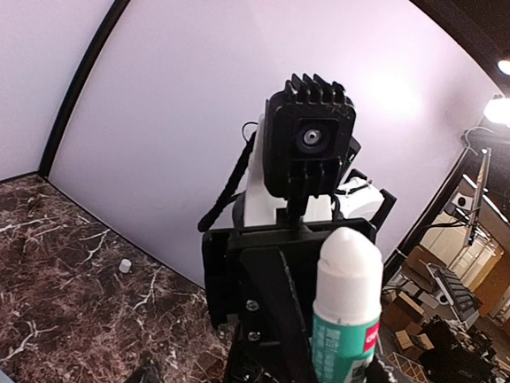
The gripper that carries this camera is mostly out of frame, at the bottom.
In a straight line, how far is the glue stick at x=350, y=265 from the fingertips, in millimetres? approx. 46 mm
